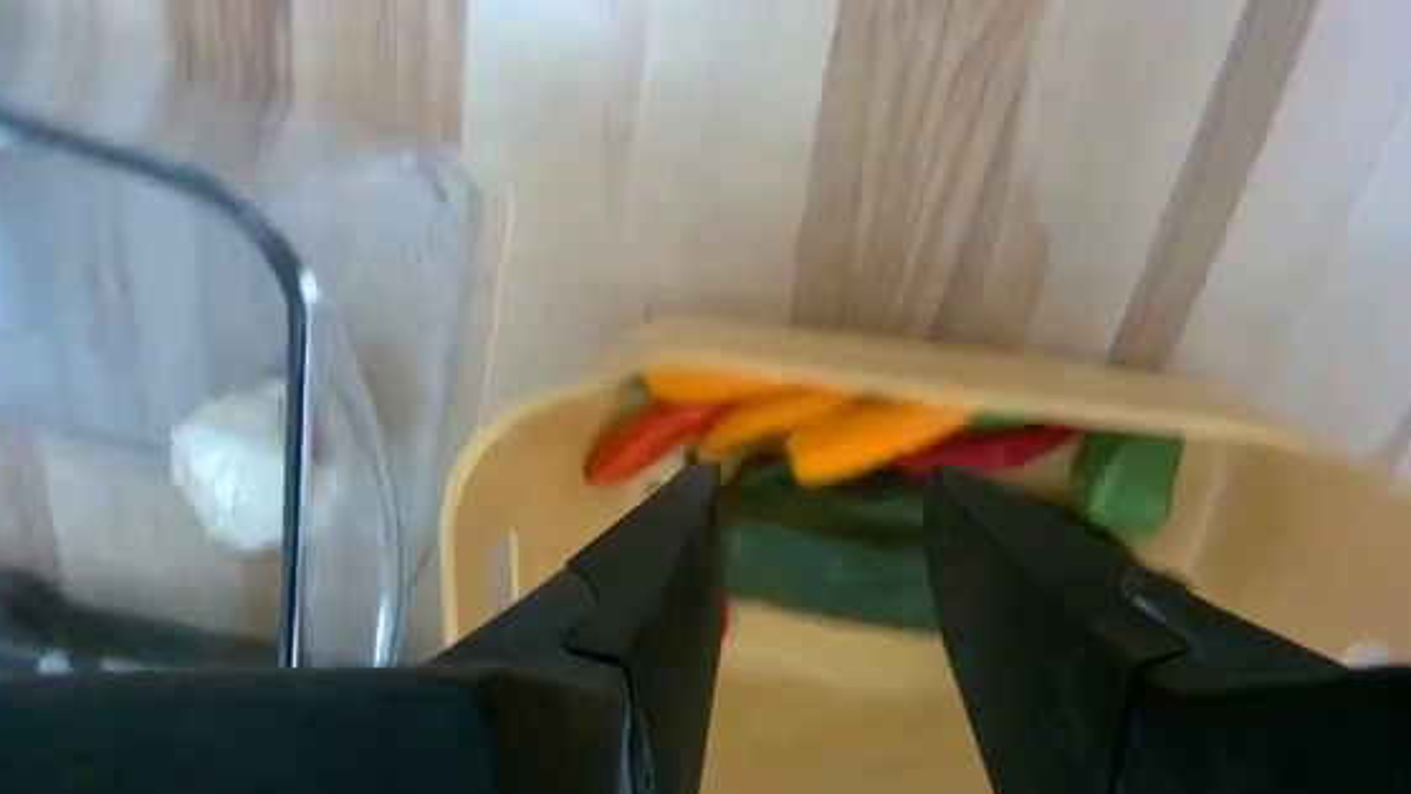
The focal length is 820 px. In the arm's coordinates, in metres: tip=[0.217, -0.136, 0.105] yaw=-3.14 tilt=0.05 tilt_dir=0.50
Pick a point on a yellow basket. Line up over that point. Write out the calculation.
Yellow basket: at (1323, 547)
Spot straight below the gripper: (808, 277)
Error right in the image ≈ 0.120 m
Error up in the image ≈ -0.052 m
Image right, in the arm's axes = (cos(yaw), sin(yaw)) = (cos(-3.14), sin(-3.14)) = (-1.000, -0.002)
Image up, in the arm's axes = (-sin(yaw), cos(yaw)) = (0.002, -1.000)
Move = error right × image right + error up × image up = 0.120 × (-1.000, -0.002) + (-0.052) × (0.002, -1.000) = (-0.120, 0.052) m
New position = tip + move = (0.217, -0.136) + (-0.120, 0.052) = (0.097, -0.084) m
Distance to move = √((-0.120)² + 0.052²) = 0.131 m
Lined up to begin with (within 0.02 m)? 0.131 ≥ 0.02, so no
